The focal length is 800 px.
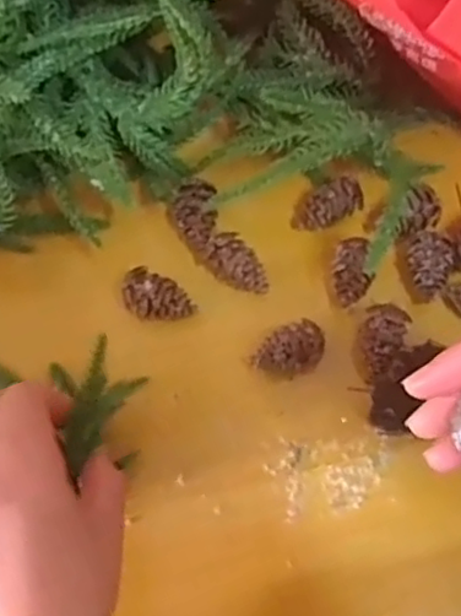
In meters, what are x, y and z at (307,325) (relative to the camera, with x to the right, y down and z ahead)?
(0.037, 0.009, 0.376)

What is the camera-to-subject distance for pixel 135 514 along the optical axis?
363 millimetres

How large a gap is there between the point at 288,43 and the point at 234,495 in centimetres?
21.4

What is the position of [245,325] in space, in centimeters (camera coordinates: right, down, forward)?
(0.8, 0.9, 40.3)

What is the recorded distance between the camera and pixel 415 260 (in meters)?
0.393

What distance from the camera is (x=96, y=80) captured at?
381 mm

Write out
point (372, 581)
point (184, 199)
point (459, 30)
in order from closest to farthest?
point (459, 30)
point (372, 581)
point (184, 199)

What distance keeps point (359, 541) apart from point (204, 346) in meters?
0.121

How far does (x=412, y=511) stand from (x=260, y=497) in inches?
2.87

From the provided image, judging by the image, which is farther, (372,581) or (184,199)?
(184,199)

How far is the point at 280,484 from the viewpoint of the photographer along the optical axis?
372 mm

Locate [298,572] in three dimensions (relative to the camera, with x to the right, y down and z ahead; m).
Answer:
(0.031, 0.121, 0.359)

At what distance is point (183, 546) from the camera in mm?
357

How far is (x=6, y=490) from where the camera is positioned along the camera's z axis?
276mm

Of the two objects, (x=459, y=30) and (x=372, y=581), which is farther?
(x=372, y=581)

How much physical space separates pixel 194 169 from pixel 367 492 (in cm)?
17.9

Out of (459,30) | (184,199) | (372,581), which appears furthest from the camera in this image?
(184,199)

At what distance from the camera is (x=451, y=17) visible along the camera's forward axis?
299mm

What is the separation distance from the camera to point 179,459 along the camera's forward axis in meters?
0.376

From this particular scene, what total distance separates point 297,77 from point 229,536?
22.0cm

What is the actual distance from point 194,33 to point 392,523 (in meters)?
0.239

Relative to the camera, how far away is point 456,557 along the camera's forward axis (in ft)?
1.198
